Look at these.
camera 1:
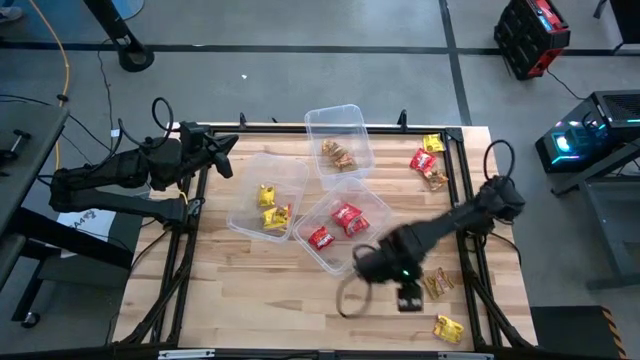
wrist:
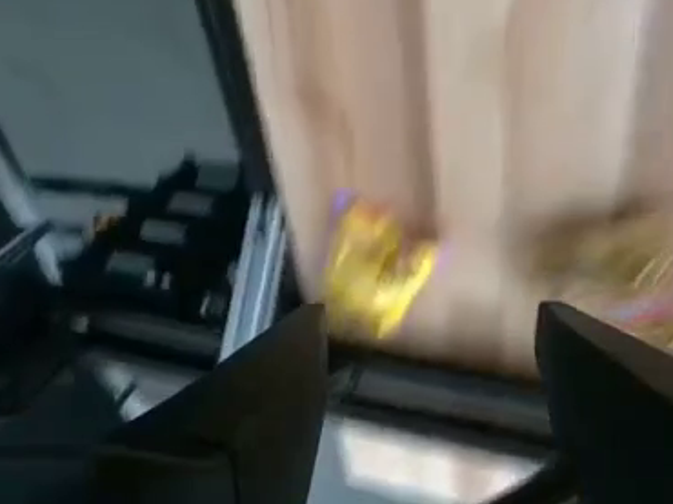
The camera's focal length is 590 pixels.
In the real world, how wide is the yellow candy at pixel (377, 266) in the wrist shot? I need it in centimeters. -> I'd put it at 6.1 cm.
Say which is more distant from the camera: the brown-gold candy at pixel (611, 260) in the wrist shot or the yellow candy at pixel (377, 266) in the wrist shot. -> Looks like the yellow candy.
